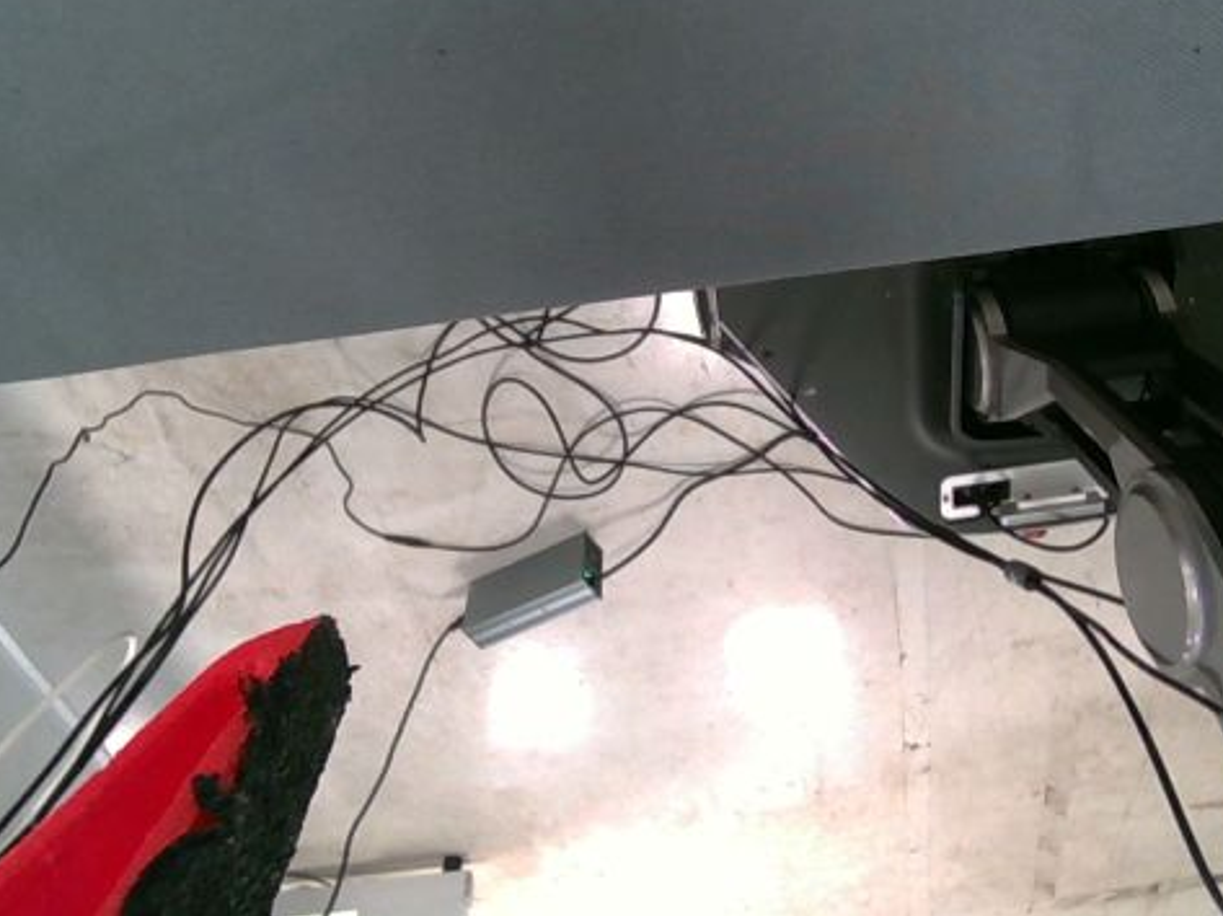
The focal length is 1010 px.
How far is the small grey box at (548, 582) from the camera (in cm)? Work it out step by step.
Real size ≈ 21.4 cm
Edge pixels: (463, 621), (600, 560)
Apparent size = √((600 - 463)² + (621 - 560)²) = 150 px
Distance = focal length × real size / apparent size = 1010 × 21.4 / 150 = 144.1 cm
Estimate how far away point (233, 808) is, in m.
0.074
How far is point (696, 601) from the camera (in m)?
1.516
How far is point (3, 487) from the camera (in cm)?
132.7
